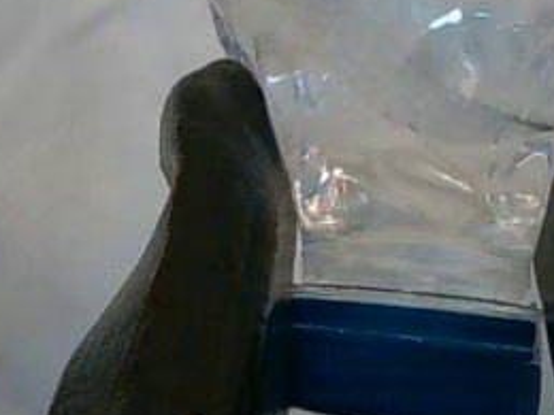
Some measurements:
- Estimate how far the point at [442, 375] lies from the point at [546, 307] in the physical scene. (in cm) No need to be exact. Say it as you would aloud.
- Two centimetres
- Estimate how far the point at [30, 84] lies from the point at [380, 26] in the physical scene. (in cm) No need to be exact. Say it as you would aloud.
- Twenty-three centimetres
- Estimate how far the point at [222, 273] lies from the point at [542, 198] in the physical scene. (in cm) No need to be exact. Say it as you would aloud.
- Four centimetres
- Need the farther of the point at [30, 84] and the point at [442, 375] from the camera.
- The point at [30, 84]
